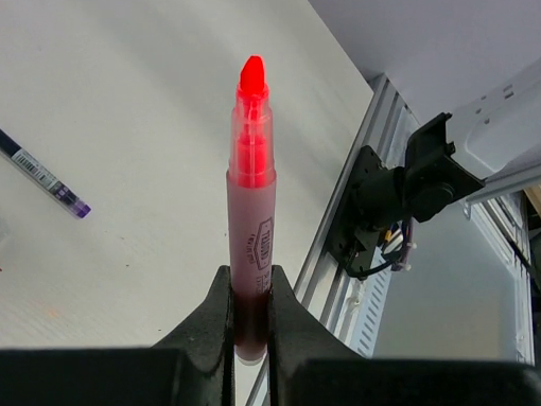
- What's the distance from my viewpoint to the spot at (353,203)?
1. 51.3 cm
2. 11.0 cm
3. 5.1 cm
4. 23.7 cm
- 1.
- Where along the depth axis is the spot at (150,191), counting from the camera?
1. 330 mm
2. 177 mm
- 1.
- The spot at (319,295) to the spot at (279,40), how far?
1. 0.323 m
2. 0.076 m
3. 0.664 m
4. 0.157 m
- 1.
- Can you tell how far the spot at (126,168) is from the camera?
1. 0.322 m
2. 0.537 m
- 1.
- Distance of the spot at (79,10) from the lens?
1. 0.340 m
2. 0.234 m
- 1.
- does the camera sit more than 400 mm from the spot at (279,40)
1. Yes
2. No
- 1.
